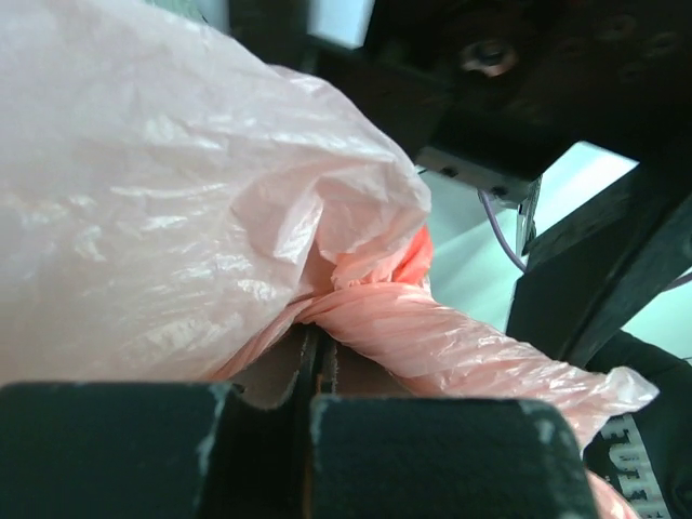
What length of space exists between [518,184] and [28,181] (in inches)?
5.72

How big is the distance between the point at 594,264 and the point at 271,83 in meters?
0.099

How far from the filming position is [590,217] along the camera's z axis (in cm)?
12.8

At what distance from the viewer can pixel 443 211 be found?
1106 mm

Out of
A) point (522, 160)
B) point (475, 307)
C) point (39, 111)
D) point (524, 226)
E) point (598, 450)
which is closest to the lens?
point (39, 111)

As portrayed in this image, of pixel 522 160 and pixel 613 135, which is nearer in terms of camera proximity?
pixel 613 135

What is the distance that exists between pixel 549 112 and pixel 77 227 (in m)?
0.122

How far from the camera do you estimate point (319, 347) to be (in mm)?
102

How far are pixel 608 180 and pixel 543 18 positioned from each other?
3.806 feet

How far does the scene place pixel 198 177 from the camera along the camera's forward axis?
0.312 feet

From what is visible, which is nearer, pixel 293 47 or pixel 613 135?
pixel 293 47

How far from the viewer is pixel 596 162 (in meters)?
1.025

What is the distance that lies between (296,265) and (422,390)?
0.042 m

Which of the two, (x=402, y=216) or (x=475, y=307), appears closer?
(x=402, y=216)

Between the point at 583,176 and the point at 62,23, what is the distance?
46.49 inches

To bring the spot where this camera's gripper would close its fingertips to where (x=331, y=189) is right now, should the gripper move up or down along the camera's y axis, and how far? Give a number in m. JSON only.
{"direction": "up", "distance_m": 0.035}

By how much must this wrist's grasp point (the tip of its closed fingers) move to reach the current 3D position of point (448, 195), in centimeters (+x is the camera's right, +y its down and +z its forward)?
(26.5, -18.5, 90.8)

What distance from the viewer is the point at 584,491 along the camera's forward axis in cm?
3.0

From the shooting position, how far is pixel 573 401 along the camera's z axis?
0.099 metres

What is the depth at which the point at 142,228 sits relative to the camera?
3.74 inches

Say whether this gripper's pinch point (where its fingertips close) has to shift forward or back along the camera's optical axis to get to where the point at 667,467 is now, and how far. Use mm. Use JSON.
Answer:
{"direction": "forward", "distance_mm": 794}

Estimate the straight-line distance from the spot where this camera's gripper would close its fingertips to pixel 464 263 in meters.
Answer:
1.205

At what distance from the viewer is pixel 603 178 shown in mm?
1061

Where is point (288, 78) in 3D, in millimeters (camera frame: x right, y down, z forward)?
(-13, -41, 94)

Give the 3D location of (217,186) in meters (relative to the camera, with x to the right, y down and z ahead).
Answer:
(-0.029, -0.017, 0.097)

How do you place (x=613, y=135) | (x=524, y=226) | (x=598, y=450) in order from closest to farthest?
1. (x=613, y=135)
2. (x=524, y=226)
3. (x=598, y=450)

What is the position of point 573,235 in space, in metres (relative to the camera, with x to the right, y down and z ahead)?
(0.073, -0.009, 0.134)
